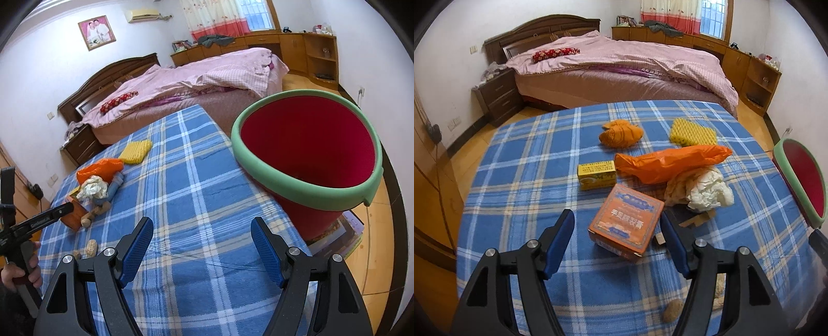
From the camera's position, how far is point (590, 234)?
0.368ft

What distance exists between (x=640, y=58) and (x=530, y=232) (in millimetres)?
942

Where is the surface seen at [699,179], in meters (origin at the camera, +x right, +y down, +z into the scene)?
(0.071, 0.007, 0.129)

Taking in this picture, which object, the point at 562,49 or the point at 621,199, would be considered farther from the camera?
the point at 562,49

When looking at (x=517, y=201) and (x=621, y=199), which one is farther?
(x=517, y=201)

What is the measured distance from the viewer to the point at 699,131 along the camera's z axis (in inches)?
9.09

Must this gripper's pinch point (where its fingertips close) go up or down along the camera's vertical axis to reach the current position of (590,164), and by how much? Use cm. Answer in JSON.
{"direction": "up", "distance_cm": 4.2}

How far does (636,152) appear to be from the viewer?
0.219m

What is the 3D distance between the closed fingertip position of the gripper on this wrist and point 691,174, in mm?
76

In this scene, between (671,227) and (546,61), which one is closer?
(671,227)

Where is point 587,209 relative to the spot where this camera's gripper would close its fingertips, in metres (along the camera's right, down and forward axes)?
(-0.034, 0.006, 0.035)

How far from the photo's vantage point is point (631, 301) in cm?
10.6

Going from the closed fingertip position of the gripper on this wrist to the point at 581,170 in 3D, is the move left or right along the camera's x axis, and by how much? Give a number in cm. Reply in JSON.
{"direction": "left", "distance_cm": 4.0}

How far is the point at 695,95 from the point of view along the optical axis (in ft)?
2.102

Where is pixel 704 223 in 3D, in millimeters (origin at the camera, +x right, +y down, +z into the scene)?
(94, 58, 150)

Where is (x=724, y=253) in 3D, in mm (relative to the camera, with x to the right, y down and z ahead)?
(59, 47, 66)

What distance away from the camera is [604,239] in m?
0.107

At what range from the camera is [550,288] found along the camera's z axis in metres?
0.110

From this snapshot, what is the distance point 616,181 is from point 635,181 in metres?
0.025

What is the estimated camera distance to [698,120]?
0.911 ft

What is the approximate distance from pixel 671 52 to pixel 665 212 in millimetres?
1658

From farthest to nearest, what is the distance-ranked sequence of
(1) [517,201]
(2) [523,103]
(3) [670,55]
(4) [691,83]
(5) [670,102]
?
1. (2) [523,103]
2. (3) [670,55]
3. (4) [691,83]
4. (5) [670,102]
5. (1) [517,201]

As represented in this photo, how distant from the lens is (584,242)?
5.61 inches

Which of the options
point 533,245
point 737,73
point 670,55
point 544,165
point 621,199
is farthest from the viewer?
point 737,73

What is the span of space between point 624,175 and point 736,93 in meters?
0.834

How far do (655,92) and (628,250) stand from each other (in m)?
0.796

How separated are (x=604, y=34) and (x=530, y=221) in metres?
3.464
